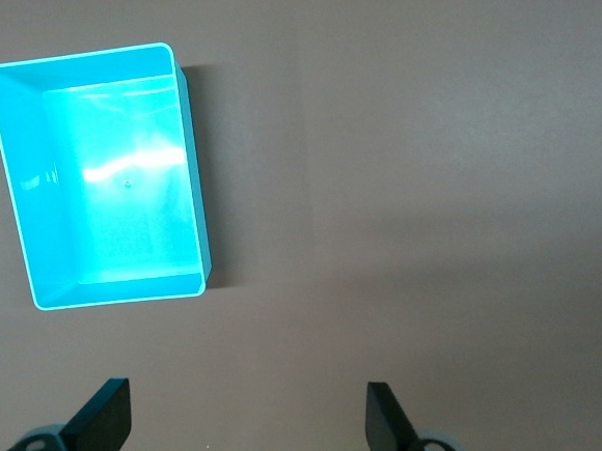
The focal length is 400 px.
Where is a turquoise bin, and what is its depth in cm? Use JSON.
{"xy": [94, 124], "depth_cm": 60.3}
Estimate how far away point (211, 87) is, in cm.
58.8
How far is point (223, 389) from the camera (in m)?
0.672
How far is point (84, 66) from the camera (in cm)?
52.7
